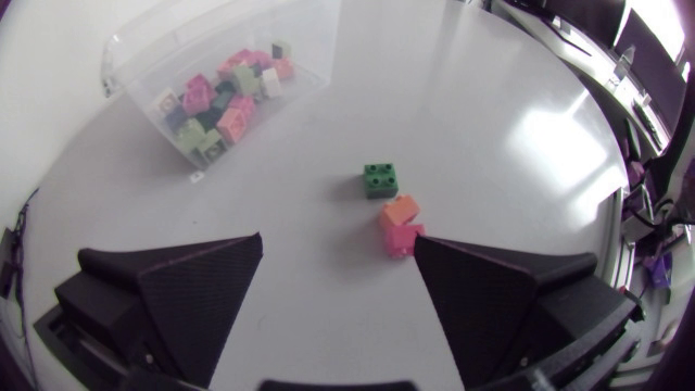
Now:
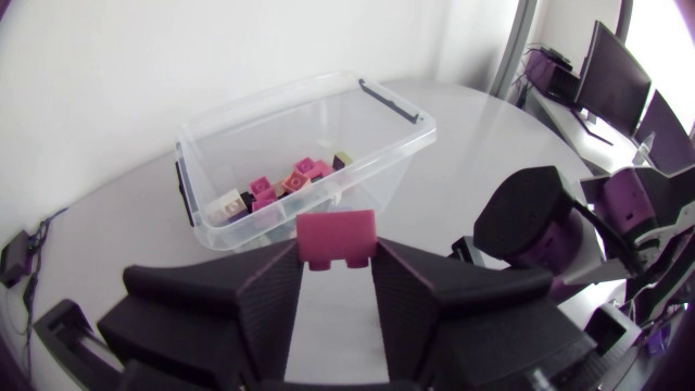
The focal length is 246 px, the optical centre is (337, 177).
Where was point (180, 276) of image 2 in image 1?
on the gripper
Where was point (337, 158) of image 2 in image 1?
[275, 46]
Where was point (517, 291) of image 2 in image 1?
on the gripper
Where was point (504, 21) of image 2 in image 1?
out of view
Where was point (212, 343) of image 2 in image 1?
on the gripper
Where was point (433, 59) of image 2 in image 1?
out of view
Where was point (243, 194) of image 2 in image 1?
[180, 95]
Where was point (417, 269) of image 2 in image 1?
on the gripper
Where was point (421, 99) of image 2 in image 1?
[371, 0]
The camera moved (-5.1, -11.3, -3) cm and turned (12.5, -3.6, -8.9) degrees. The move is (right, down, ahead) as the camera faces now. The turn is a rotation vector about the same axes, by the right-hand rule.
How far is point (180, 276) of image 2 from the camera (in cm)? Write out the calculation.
Match in image 1: it moves with the camera, so can't triangulate
Estimated depth ≈ 4.3 cm
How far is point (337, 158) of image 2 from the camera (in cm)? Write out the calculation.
Match in image 1: (275, 46)
Lens distortion: too large to triangulate
Estimated depth ≈ 44.0 cm
